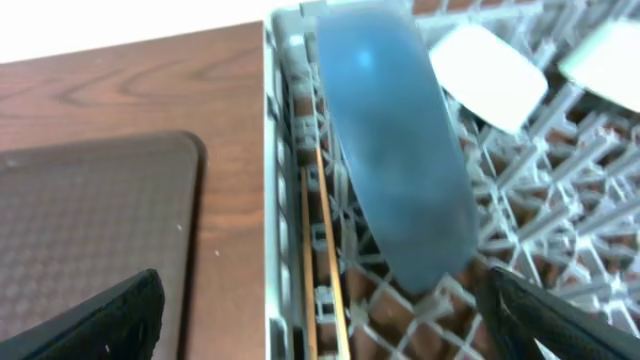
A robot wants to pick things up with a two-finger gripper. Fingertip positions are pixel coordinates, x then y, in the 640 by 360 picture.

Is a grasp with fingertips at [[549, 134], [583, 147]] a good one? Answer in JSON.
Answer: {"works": false, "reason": "finger_hits_object"}

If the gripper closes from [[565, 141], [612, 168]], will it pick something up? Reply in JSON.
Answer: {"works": true}

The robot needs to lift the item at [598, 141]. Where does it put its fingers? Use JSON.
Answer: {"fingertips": [[569, 147], [603, 165]]}

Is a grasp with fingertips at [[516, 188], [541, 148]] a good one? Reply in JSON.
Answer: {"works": true}

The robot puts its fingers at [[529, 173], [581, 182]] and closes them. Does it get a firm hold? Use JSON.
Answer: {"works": false, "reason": "finger_hits_object"}

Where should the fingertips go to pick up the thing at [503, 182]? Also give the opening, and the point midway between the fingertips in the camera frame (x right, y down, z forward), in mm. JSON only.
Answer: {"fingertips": [[499, 159], [548, 168]], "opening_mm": 39, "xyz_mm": [179, -13, 278]}

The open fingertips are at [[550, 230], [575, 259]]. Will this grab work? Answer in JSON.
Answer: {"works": false, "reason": "finger_hits_object"}

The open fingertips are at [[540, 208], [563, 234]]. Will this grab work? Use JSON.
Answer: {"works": true}

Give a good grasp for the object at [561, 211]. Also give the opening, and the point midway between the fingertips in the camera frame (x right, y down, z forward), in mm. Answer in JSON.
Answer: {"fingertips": [[522, 202], [579, 242]], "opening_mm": 47, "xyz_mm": [182, 34, 251]}

